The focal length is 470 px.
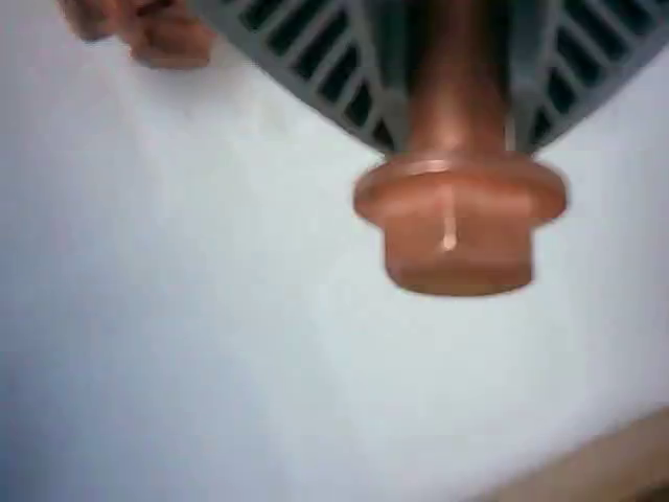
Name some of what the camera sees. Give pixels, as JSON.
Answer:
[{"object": "bolt", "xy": [455, 224]}]

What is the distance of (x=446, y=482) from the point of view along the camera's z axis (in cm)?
23.0

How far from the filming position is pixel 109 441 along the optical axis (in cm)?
24.6

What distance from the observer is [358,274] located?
219 mm

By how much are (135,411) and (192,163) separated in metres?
0.129

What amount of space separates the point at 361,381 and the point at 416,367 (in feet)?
0.088

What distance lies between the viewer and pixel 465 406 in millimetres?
223

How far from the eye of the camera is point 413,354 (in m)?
0.222

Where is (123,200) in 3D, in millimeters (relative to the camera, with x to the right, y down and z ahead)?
(-95, -21, 228)

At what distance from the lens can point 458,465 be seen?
0.228m

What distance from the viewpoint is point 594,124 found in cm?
20.0

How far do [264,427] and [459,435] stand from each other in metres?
0.093

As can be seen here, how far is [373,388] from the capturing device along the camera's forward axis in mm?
226

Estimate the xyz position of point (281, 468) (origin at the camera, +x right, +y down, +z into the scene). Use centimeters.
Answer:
(-2.1, 11.1, 23.7)

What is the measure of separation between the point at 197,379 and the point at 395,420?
99 mm
